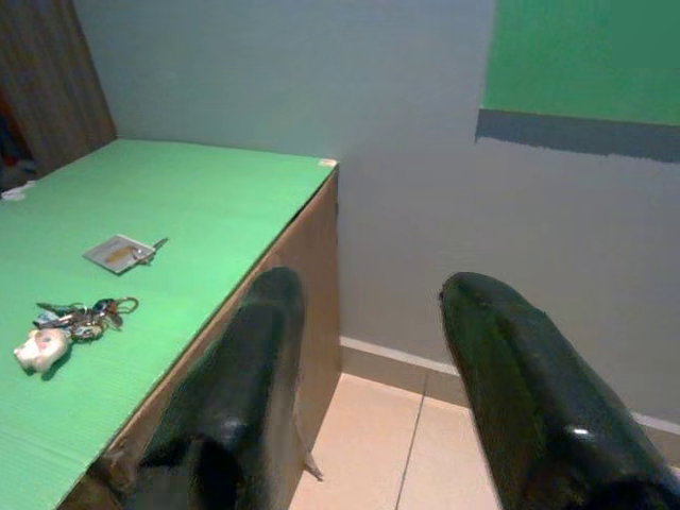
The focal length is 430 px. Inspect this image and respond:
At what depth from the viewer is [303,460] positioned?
0.81 metres

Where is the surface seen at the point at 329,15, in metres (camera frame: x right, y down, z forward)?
(-0.017, -0.325, 0.576)

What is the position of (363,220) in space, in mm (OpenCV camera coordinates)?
(37, -63, 750)

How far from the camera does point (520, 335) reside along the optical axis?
0.07 meters

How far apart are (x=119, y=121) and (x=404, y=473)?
86.2 cm

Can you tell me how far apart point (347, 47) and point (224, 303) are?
0.39 meters

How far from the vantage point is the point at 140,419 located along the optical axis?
32.9 cm

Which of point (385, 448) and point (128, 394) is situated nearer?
point (128, 394)

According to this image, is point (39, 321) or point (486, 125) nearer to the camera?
point (39, 321)

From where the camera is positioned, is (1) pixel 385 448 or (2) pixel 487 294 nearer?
(2) pixel 487 294

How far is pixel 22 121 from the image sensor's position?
1105 mm

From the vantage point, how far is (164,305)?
425 mm

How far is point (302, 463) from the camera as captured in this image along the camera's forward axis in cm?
80.1

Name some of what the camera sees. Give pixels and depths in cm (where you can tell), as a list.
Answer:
- green bench (213, 211)
- small card (120, 251): 50.0 cm

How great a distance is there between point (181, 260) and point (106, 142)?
1.934 feet

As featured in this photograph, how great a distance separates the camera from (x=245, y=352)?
65 millimetres

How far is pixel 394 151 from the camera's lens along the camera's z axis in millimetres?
656
